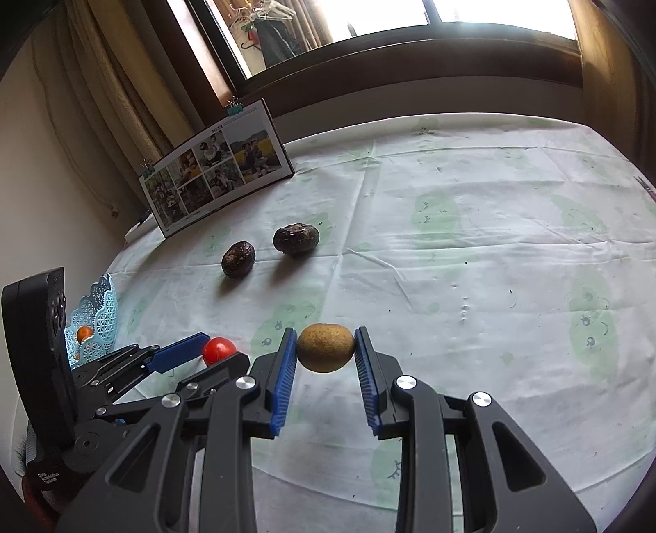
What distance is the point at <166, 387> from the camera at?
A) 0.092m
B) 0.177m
B) 0.177m
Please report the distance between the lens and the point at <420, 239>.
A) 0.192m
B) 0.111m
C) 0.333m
A) 0.192m
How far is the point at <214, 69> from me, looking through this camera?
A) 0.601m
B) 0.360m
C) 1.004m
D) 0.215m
A) 0.601m
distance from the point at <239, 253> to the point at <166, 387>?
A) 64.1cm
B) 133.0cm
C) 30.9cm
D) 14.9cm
D) 14.9cm
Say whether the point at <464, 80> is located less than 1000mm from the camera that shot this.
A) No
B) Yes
B) Yes
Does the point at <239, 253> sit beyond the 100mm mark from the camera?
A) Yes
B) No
A) Yes
